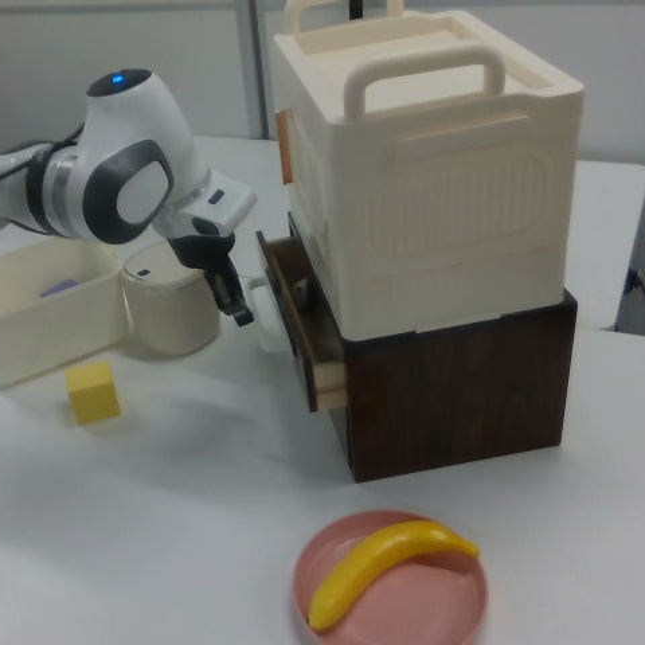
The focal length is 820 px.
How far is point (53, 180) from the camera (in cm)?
80.3
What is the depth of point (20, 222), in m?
0.855
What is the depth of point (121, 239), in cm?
81.3
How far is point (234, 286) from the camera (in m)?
0.995
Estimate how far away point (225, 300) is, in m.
0.947
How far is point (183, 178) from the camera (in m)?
0.861
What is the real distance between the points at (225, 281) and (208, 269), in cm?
2.5
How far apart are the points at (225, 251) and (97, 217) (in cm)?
19.9
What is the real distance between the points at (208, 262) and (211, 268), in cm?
0.9
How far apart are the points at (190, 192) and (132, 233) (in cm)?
9.3
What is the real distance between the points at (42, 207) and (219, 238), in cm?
20.7
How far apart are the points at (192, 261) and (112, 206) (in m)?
0.176
